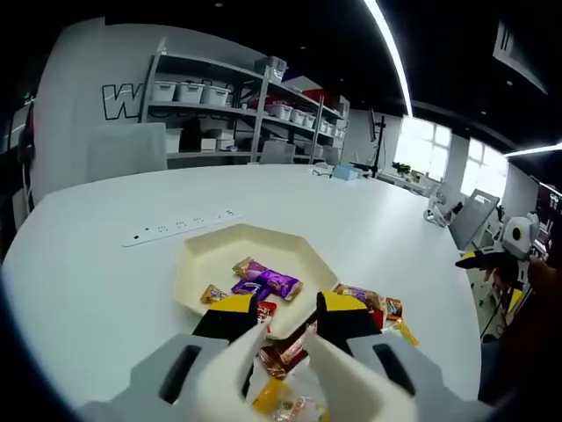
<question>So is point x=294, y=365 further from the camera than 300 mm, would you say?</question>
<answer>nope</answer>
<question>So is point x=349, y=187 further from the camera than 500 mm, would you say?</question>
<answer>yep</answer>
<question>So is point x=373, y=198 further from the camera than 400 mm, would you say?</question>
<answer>yep</answer>
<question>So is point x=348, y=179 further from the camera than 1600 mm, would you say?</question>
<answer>nope</answer>
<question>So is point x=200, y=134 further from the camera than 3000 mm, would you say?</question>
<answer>nope</answer>
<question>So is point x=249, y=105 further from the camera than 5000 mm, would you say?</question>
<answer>nope</answer>
